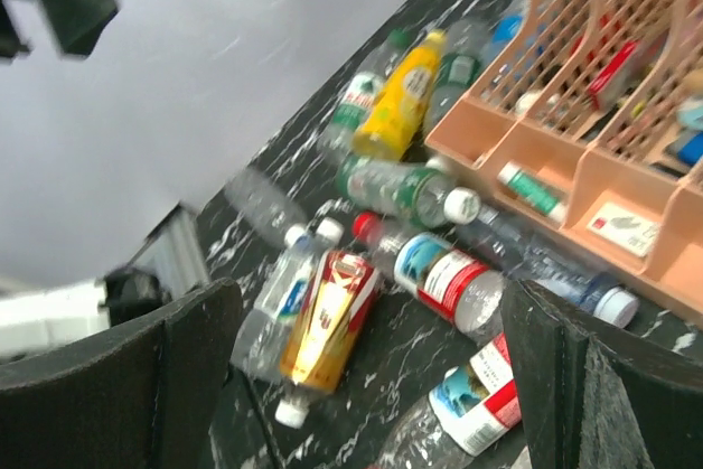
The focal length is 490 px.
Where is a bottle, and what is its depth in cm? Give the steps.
Pixel: (450, 281)
Opposite edges: (414, 294), (450, 245)
Size in the image = √((450 − 414)² + (294 − 245)²) = 61 px
True size ≈ 5.8 cm
Depth = focal length × true size ÷ size in the image = 490 × 5.8 ÷ 61 = 46.6 cm
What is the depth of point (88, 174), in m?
0.793
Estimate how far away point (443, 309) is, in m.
0.444
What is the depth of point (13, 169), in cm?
73.8
